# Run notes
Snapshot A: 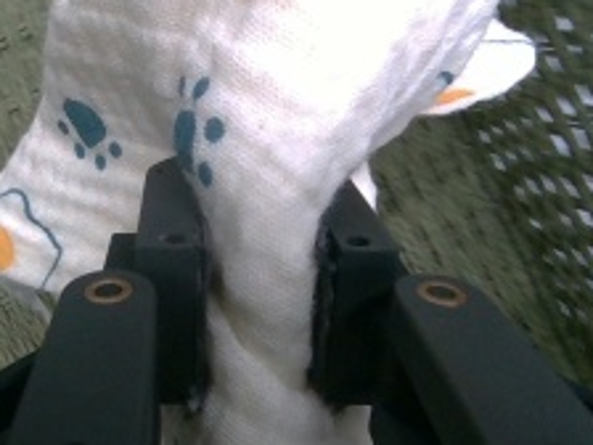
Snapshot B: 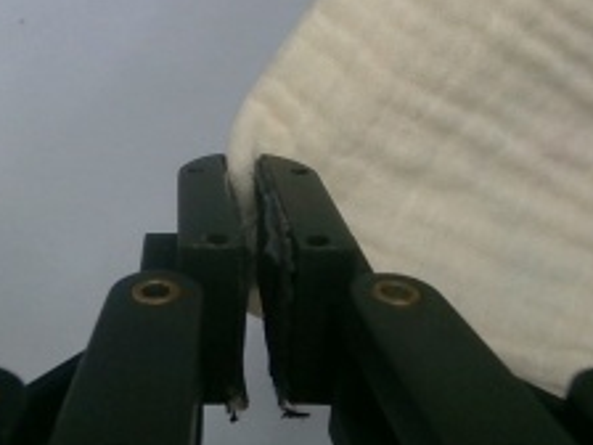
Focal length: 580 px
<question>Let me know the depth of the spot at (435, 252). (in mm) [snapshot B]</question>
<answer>167mm.</answer>
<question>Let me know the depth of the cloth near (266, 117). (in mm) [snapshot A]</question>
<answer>84mm.</answer>
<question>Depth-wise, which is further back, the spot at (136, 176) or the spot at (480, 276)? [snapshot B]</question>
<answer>The spot at (136, 176).</answer>
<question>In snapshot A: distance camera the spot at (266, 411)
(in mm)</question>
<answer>91mm.</answer>
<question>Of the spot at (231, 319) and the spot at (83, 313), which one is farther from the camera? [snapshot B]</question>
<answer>The spot at (83, 313).</answer>
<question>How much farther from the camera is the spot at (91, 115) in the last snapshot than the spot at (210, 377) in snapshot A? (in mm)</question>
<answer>156mm.</answer>
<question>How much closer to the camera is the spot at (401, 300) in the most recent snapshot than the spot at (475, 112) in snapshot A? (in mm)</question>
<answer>160mm.</answer>
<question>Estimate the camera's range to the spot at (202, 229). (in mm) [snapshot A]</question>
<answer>90mm.</answer>
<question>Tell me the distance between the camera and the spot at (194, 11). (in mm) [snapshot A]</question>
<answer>90mm.</answer>
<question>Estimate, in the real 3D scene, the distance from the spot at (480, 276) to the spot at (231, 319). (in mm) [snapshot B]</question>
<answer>103mm.</answer>
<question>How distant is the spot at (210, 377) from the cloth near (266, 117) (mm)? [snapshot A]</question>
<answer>43mm.</answer>
